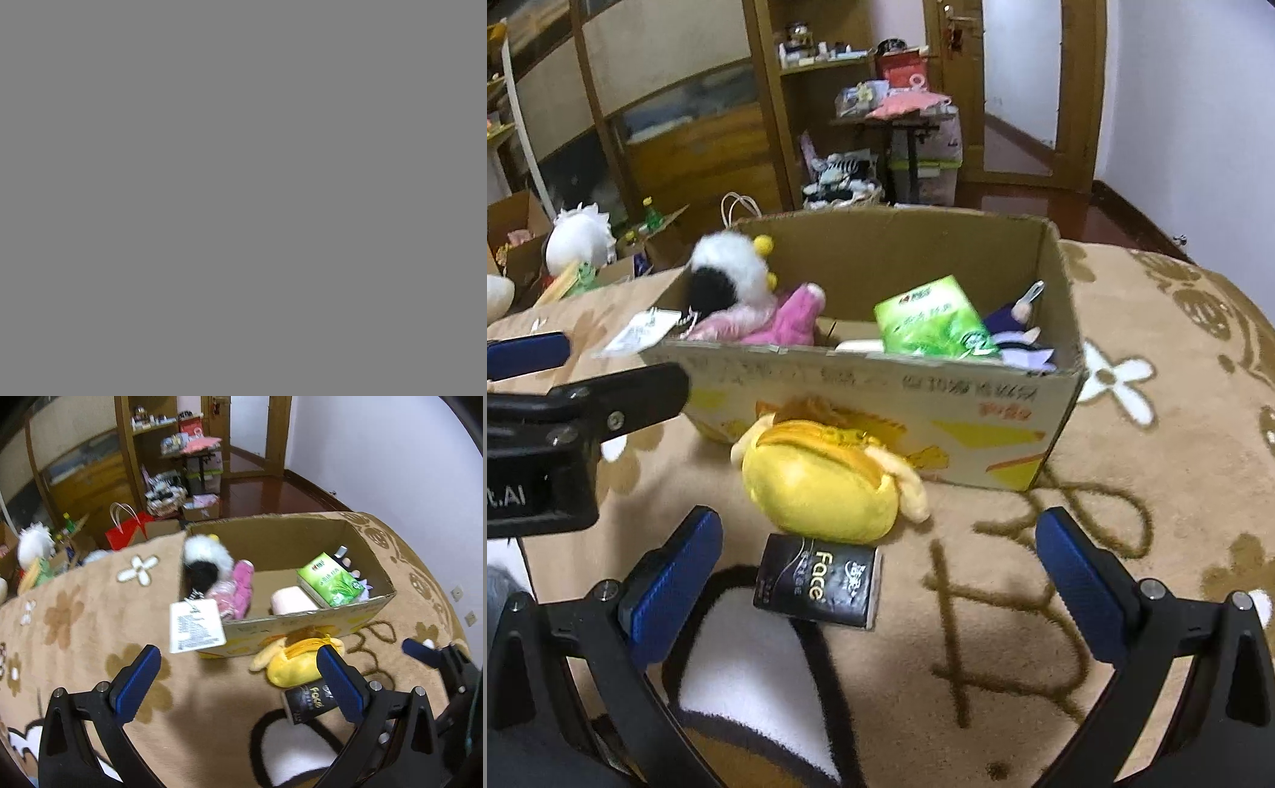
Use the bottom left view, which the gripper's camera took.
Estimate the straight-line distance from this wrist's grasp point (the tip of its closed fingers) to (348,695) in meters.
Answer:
0.084

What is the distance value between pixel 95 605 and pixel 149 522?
575 mm

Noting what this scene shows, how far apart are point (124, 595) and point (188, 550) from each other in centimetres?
19.4

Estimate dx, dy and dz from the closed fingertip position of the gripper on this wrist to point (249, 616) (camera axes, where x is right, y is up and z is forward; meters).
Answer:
(0.016, 0.001, 0.138)

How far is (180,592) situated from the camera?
16.1cm

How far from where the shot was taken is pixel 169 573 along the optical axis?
323mm

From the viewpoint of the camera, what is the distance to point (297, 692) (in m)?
0.188

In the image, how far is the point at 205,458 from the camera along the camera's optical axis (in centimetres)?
95.2

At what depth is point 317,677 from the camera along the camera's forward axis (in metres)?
0.186

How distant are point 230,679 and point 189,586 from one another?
0.127m

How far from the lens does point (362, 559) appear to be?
0.730ft

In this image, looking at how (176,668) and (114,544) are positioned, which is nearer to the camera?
(176,668)

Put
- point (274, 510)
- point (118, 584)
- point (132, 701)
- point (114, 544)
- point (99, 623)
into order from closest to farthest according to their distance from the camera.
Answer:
1. point (132, 701)
2. point (99, 623)
3. point (118, 584)
4. point (114, 544)
5. point (274, 510)

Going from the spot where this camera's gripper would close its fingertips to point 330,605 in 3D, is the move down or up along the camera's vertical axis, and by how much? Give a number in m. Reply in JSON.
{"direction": "up", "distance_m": 0.021}

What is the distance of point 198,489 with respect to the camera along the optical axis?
1.226 meters

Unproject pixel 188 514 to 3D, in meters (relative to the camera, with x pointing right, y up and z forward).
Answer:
(-0.319, 0.501, 1.082)

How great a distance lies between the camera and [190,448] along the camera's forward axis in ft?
2.539

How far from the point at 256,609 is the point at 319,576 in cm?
10.7

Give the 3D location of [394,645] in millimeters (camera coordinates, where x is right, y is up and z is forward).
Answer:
(265, -89, 226)

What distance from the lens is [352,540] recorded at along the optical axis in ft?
0.780

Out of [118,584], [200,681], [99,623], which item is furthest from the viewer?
[118,584]

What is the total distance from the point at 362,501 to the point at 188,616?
158.0 centimetres

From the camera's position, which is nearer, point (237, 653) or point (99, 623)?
point (237, 653)

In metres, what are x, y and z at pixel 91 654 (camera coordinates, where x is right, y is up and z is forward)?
(-0.239, -0.100, 0.219)

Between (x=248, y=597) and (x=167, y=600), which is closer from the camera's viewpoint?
(x=248, y=597)

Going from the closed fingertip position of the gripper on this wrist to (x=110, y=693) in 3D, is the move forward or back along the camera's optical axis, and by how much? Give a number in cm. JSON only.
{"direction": "back", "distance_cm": 7.3}

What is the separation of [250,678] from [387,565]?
38.5cm
